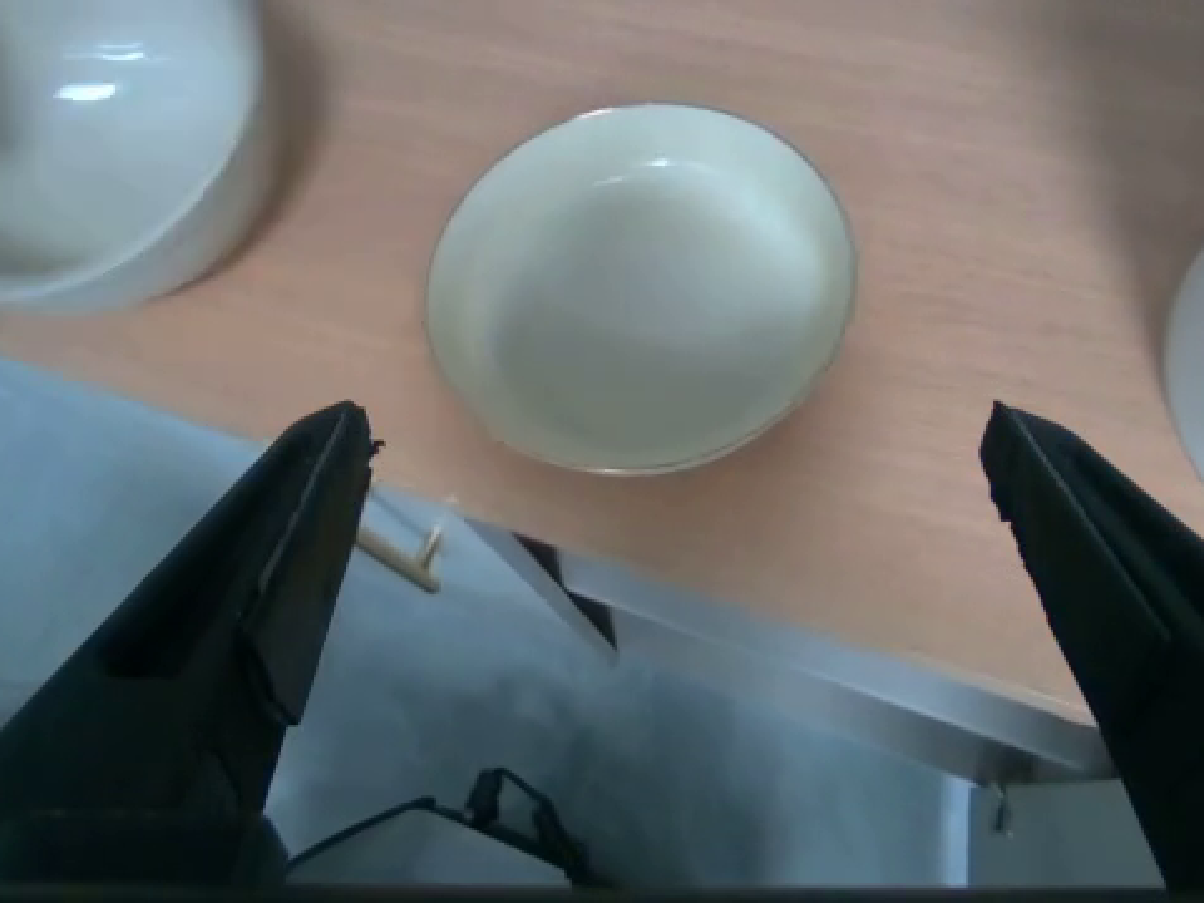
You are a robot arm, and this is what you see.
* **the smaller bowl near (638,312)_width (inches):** 6.0
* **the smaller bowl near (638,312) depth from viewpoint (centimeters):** 30.6
